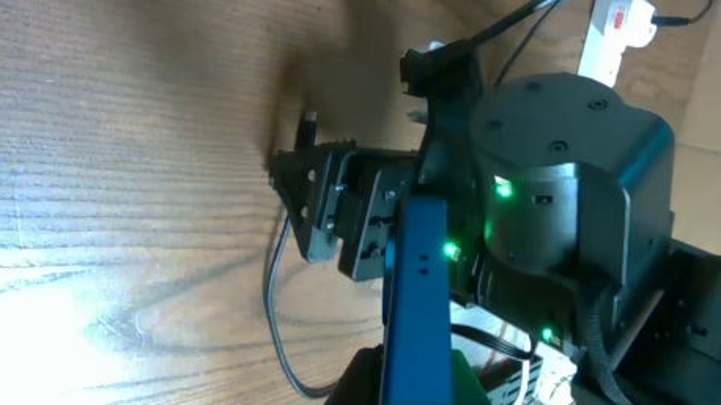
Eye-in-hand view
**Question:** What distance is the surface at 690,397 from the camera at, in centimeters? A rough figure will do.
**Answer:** The depth is 15 cm.

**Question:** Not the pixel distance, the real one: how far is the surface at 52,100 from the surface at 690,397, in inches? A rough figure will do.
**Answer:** That's roughly 11 in.

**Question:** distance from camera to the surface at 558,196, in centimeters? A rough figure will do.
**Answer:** 16 cm from the camera.

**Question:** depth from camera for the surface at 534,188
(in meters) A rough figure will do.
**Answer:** Depth: 0.16 m.

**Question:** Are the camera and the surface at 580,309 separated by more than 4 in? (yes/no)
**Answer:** Yes.

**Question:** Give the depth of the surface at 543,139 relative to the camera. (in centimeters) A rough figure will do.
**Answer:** About 16 cm from the camera.

